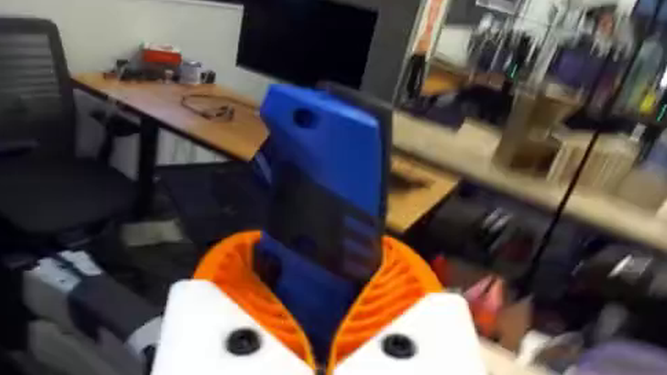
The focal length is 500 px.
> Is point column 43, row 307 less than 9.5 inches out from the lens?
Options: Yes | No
No
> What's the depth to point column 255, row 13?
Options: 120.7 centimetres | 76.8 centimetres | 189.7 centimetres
189.7 centimetres
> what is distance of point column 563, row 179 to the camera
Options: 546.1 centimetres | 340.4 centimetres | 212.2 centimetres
212.2 centimetres
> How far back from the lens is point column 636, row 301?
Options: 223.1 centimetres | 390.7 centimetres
223.1 centimetres
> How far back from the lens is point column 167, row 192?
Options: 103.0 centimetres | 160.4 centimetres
103.0 centimetres
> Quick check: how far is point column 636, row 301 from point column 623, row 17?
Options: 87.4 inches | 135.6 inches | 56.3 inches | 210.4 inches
135.6 inches
